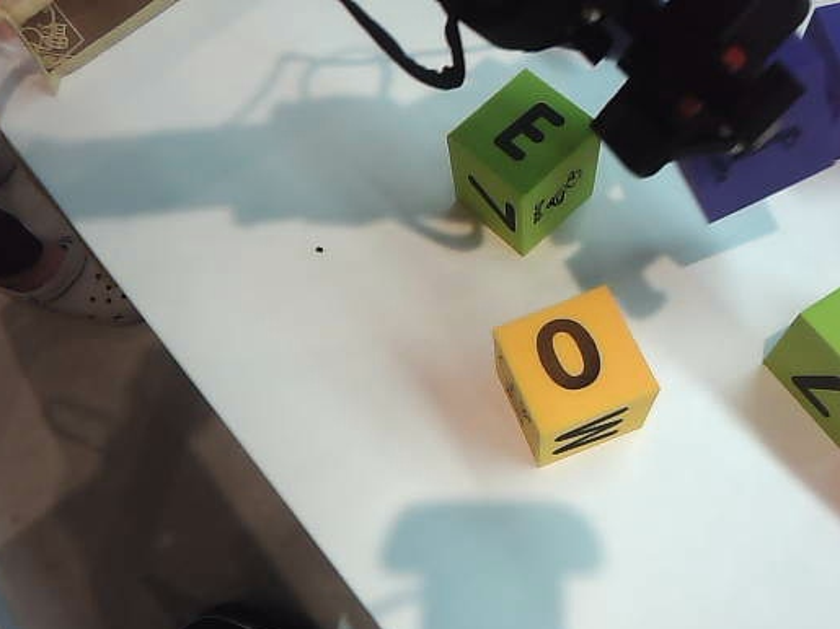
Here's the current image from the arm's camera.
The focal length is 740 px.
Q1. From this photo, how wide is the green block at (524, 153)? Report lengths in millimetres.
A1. 69 millimetres.

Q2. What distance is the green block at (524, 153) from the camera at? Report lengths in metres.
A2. 0.325 metres.

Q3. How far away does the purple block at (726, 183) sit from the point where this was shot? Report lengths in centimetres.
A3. 28.0 centimetres.

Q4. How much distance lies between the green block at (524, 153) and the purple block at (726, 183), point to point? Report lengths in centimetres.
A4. 8.7 centimetres.

